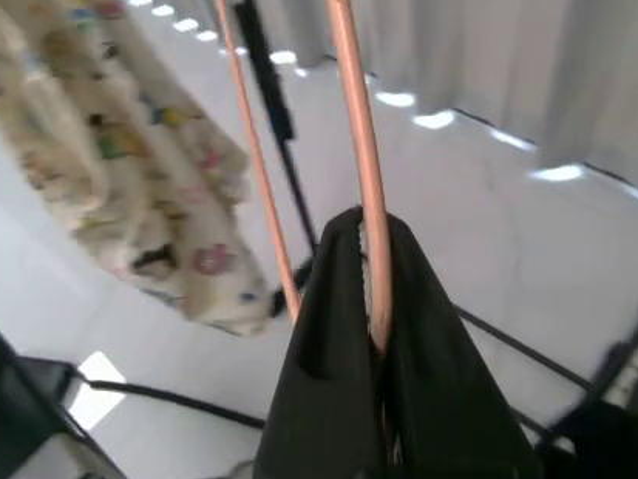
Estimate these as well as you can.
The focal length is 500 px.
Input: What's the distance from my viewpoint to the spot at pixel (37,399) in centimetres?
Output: Roughly 47cm
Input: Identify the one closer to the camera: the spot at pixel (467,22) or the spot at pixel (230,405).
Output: The spot at pixel (230,405)
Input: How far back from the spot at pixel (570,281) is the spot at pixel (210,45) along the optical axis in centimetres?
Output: Roughly 87cm
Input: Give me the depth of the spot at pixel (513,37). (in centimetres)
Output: Roughly 130cm
